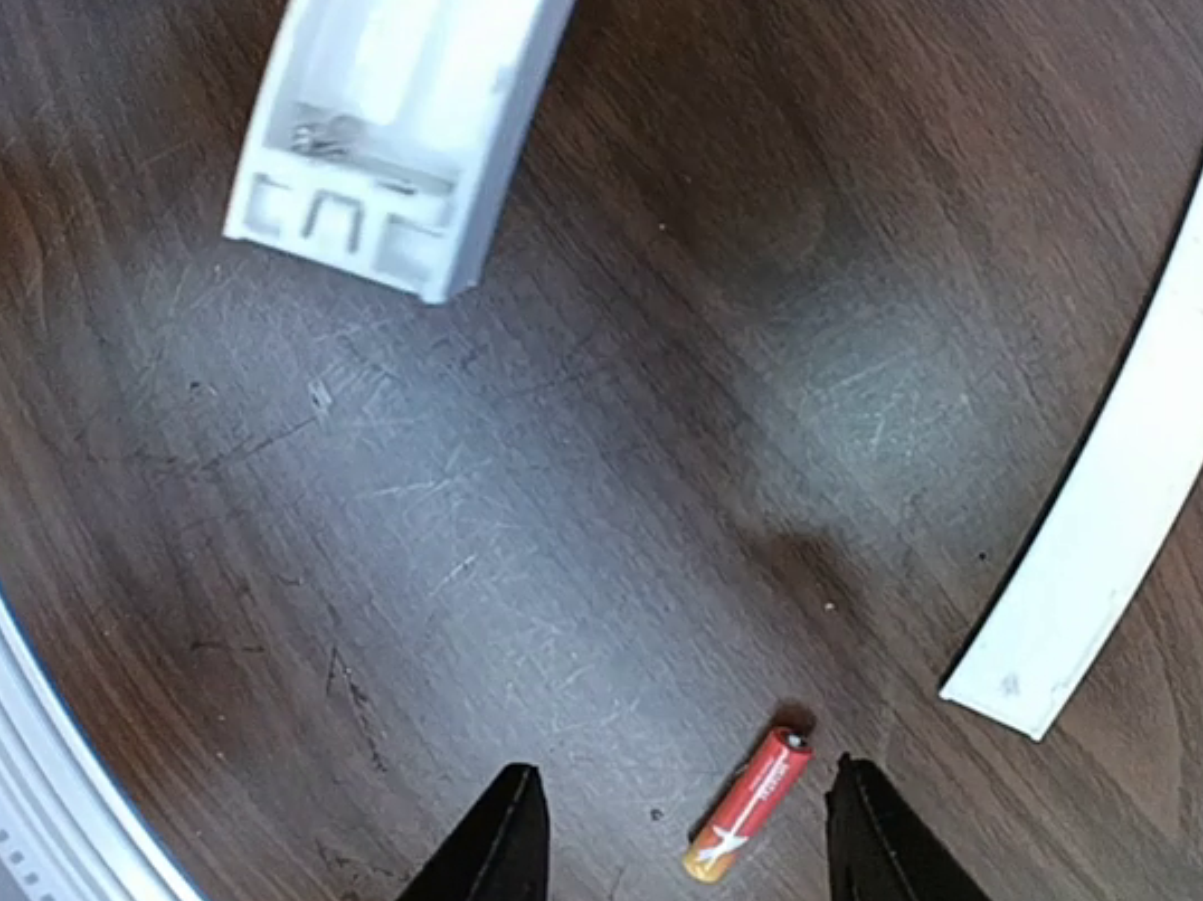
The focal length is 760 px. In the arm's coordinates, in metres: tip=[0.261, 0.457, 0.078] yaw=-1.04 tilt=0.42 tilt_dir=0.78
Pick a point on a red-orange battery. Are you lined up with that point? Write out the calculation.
Red-orange battery: at (770, 772)
Going straight down, the gripper lands at: (719, 650)
Error right in the image: about 0.011 m
Error up in the image: about -0.026 m
Image right, in the arm's axes = (cos(yaw), sin(yaw)) = (cos(-1.04), sin(-1.04)) = (0.506, -0.862)
Image up, in the arm's axes = (-sin(yaw), cos(yaw)) = (0.862, 0.506)
Move = error right * image right + error up * image up = 0.011 * (0.506, -0.862) + (-0.026) * (0.862, 0.506) = (-0.017, -0.023) m
Goal = tip + move = (0.261, 0.457) + (-0.017, -0.023) = (0.244, 0.434) m
Length of the move = sqrt((-0.017)^2 + (-0.023)^2) = 0.029 m
Lined up (within 0.02 m)? 0.029 >= 0.02, so no
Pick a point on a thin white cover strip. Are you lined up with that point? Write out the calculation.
Thin white cover strip: at (1094, 548)
Going straight down, the gripper lands at: (719, 650)
Error right in the image: about 0.082 m
Error up in the image: about 0.021 m
Image right, in the arm's axes = (cos(yaw), sin(yaw)) = (cos(-1.04), sin(-1.04)) = (0.506, -0.862)
Image up, in the arm's axes = (-sin(yaw), cos(yaw)) = (0.862, 0.506)
Move = error right * image right + error up * image up = 0.082 * (0.506, -0.862) + 0.021 * (0.862, 0.506) = (0.060, -0.060) m
Goal = tip + move = (0.261, 0.457) + (0.060, -0.060) = (0.321, 0.397) m
Length of the move = sqrt(0.060^2 + (-0.060)^2) = 0.085 m
Lined up (within 0.02 m)? 0.085 >= 0.02, so no
